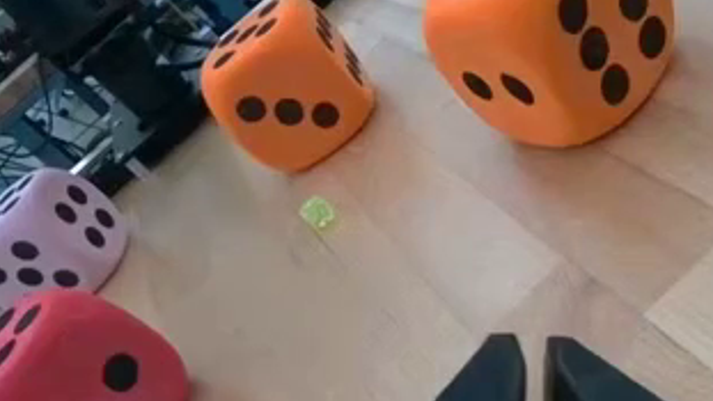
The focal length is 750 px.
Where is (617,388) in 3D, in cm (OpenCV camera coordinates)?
(3.0, 2.2, 8.1)

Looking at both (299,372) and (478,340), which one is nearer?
(478,340)

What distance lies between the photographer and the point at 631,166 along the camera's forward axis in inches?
11.41

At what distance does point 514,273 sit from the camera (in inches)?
11.49

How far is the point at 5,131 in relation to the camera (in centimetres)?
193.6

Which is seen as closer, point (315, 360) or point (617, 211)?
point (617, 211)

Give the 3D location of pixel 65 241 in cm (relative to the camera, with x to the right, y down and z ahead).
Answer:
(-19.8, 3.0, 54.9)

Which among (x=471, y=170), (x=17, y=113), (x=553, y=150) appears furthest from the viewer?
(x=17, y=113)

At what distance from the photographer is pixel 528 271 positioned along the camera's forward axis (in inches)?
11.26

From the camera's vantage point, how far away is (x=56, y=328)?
0.35 metres

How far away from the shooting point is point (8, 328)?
0.37 m

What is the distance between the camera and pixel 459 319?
0.29 meters

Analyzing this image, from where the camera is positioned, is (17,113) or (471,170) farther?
(17,113)

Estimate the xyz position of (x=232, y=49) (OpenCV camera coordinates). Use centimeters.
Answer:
(-7.1, -8.9, 46.6)

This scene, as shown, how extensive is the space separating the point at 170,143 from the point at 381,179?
1.114 ft

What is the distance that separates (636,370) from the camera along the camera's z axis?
22.3cm

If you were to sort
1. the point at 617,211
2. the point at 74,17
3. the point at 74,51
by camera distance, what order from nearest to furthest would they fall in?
the point at 617,211 → the point at 74,17 → the point at 74,51

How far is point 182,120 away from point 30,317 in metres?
0.37

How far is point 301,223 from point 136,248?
0.19m

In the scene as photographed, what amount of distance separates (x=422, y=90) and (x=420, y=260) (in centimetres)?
15.3

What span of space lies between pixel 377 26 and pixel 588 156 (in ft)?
1.02

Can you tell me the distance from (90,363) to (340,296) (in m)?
0.11

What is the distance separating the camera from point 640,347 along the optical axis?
0.23 metres
